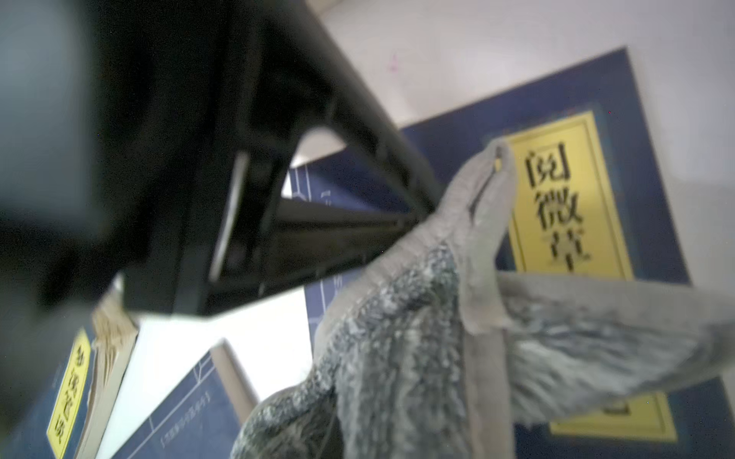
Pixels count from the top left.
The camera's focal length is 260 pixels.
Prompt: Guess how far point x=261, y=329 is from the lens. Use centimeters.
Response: 13.5 cm.

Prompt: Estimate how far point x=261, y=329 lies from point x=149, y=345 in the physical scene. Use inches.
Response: 3.8 in.

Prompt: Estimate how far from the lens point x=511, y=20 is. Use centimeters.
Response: 11.0 cm.

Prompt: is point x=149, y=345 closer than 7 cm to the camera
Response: No.

